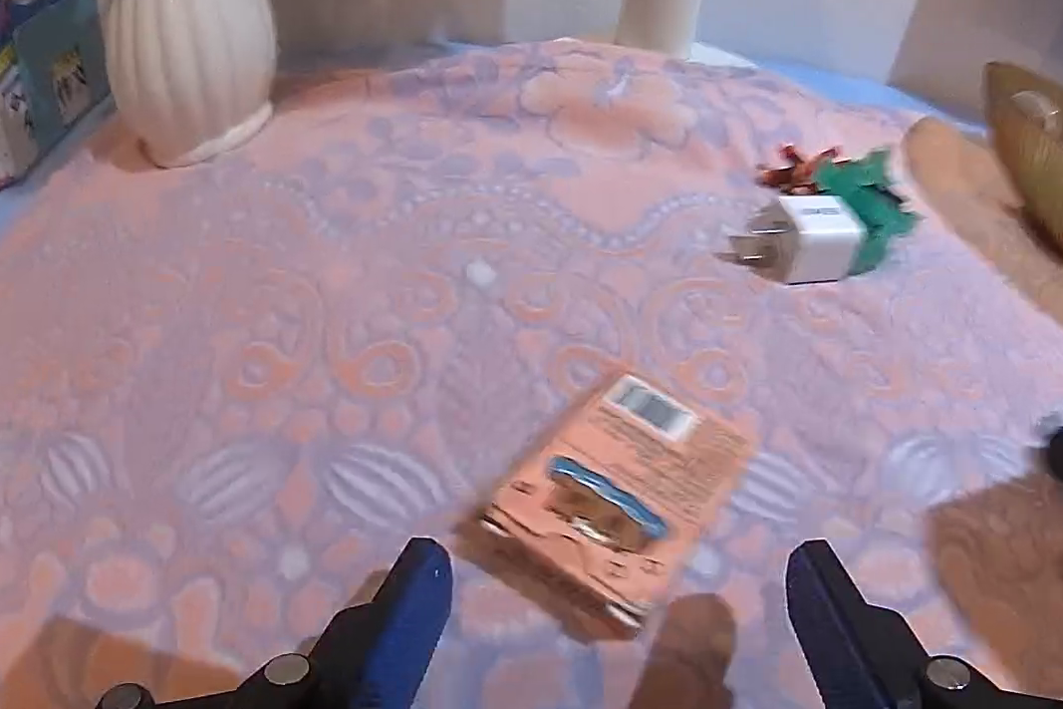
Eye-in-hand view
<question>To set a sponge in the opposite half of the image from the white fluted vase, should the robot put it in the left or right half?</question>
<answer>Right</answer>
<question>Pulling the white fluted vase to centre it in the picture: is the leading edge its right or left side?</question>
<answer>Right</answer>
